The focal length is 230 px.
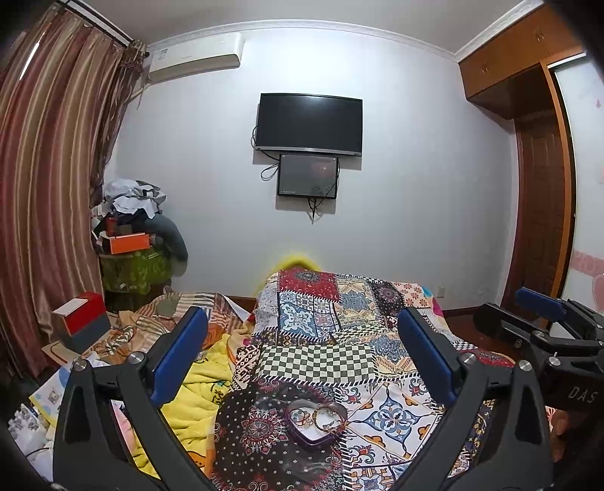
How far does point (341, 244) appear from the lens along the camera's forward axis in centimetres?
168.3

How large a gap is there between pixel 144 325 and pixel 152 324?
0.112 feet

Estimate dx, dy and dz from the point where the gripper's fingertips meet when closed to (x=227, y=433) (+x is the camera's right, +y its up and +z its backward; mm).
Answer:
(-139, -315, -174)

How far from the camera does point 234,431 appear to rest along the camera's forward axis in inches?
11.99

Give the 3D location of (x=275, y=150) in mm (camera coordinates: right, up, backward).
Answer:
(-187, 635, -1489)

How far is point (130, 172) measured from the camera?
1527 millimetres

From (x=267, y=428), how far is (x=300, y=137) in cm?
156.5

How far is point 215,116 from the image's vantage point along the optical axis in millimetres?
1489

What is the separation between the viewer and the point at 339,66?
142.0cm

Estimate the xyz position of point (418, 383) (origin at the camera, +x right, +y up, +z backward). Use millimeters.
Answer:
(247, -297, -383)

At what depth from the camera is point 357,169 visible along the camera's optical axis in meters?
1.577

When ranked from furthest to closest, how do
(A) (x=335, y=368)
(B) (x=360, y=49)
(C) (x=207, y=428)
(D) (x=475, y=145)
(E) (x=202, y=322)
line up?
(D) (x=475, y=145) → (B) (x=360, y=49) → (A) (x=335, y=368) → (C) (x=207, y=428) → (E) (x=202, y=322)

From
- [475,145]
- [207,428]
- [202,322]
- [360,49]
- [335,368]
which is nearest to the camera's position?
[202,322]

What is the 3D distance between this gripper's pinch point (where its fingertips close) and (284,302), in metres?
0.673

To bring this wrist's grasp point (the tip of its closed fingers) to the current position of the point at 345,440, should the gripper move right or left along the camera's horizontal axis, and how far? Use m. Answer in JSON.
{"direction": "right", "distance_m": 0.069}

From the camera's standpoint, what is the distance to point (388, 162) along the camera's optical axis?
1.565 m

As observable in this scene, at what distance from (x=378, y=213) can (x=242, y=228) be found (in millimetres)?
1000

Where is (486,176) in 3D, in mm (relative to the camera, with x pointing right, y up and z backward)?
(1686, 616, -1571)

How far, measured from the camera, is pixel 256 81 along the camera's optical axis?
1.445m

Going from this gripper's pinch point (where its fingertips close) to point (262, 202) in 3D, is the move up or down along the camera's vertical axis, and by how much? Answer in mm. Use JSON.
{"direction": "up", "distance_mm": 323}

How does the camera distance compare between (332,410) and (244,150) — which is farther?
(244,150)

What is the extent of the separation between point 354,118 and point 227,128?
92.9 centimetres

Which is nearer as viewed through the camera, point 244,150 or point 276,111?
point 276,111

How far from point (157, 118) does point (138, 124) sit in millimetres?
217

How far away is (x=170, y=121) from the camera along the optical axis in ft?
4.853

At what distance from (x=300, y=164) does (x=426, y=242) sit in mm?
1158

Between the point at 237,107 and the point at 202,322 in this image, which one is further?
the point at 237,107
